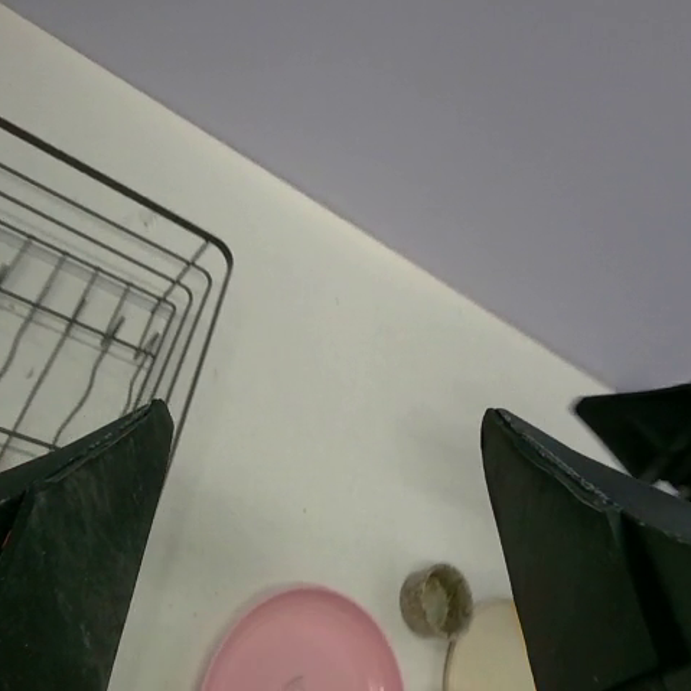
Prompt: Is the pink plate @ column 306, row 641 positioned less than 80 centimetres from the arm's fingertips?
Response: Yes

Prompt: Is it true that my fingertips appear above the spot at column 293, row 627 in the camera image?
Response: Yes

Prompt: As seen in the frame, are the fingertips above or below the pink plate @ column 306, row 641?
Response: Above

